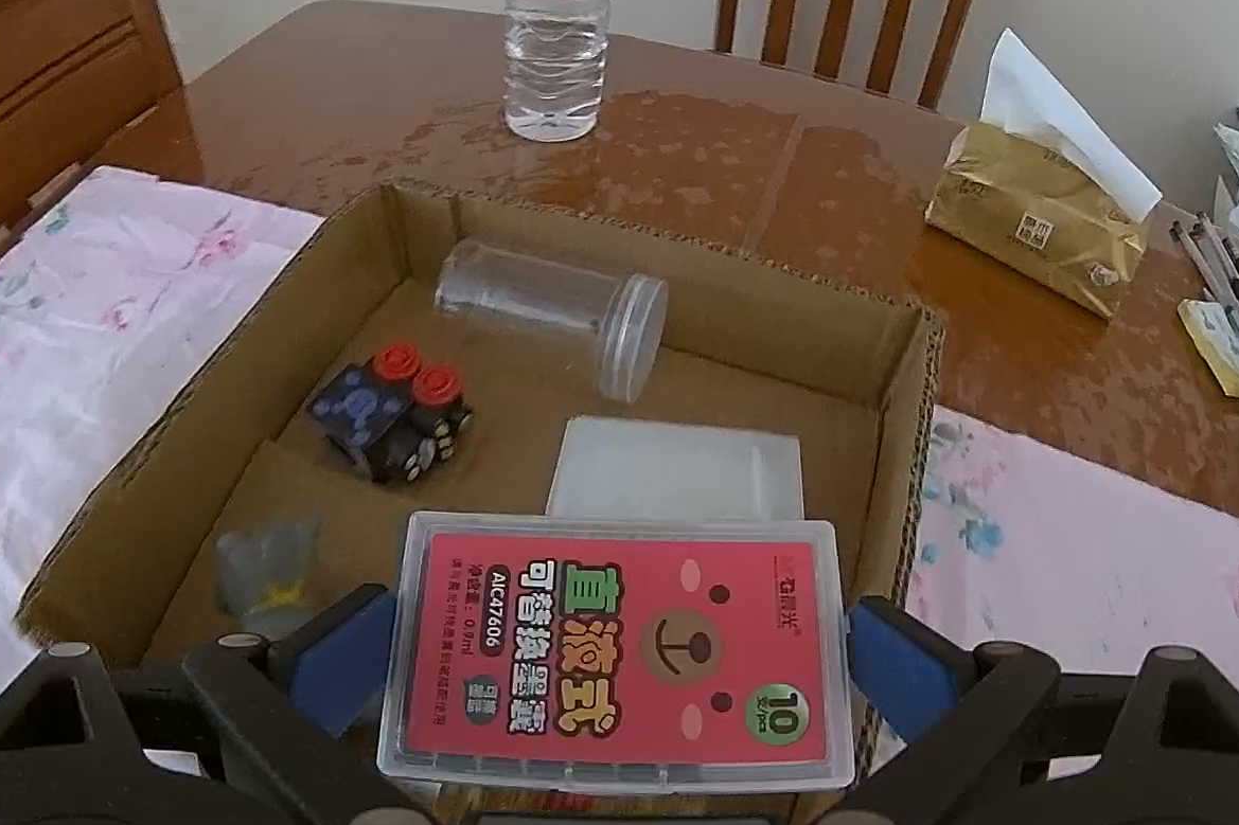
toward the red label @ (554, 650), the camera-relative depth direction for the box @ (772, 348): closer
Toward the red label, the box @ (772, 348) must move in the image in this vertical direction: down.
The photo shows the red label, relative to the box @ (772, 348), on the left.
